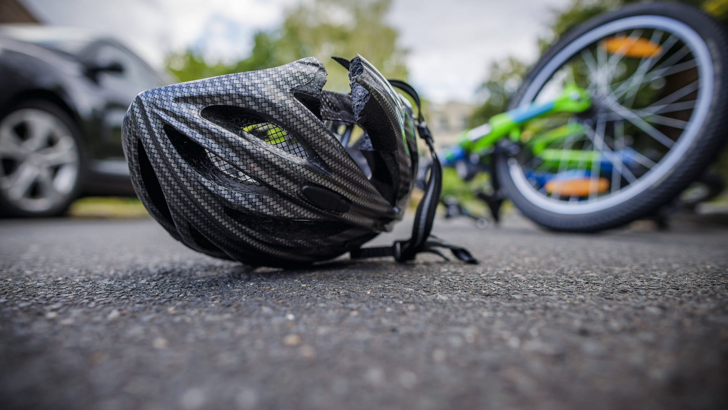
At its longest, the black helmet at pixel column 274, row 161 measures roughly 23.9 centimetres.
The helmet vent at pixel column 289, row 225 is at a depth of 35.6 centimetres.
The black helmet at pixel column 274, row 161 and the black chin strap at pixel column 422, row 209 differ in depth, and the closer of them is the black helmet.
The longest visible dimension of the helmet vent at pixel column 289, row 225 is 10.4 centimetres.
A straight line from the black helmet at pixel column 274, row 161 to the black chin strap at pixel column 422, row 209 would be 15.3 centimetres long.
